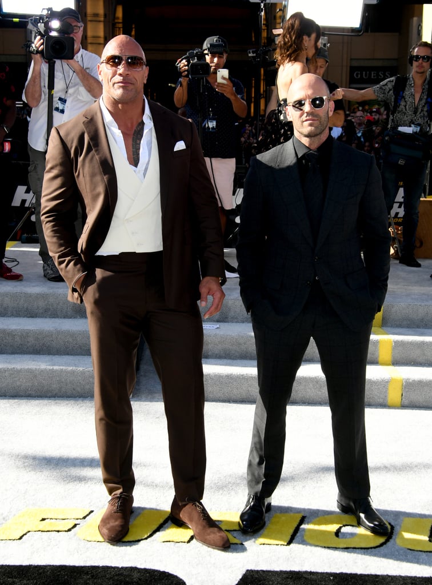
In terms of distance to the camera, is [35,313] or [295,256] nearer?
[295,256]

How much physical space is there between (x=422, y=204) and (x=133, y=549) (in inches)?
222

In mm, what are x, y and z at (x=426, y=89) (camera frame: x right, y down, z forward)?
(2005, -1934, 6777)

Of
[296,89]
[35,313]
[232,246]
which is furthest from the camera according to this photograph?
[232,246]

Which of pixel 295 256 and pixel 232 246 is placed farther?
pixel 232 246

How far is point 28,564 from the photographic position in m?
2.93

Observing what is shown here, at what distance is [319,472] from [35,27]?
13.1 feet

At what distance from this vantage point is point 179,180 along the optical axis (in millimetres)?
3088

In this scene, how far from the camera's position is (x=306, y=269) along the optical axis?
308cm

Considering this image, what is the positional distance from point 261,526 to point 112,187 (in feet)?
5.44

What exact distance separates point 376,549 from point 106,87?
2309mm

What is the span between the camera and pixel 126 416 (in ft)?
10.6

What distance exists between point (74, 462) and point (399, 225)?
5.93 metres

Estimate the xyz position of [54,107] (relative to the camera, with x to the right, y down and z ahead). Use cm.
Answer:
(-130, -149, 573)

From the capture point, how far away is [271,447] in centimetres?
330

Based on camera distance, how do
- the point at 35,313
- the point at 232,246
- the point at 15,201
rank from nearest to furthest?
the point at 35,313
the point at 232,246
the point at 15,201

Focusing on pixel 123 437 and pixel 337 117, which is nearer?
pixel 123 437

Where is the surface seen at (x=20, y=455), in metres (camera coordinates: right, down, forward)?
(-1.12, 0.93, 4.06)

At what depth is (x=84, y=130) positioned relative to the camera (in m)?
3.07

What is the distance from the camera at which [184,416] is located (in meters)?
3.20

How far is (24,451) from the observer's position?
4.12 metres

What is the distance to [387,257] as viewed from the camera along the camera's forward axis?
3.20 metres

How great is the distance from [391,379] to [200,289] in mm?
2212
